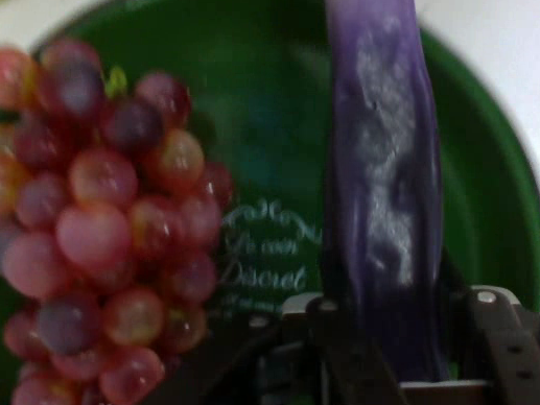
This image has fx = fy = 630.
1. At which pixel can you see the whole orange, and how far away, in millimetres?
Whole orange not found.
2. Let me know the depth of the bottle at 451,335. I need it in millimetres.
Not found.
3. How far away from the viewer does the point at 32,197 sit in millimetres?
213 mm.
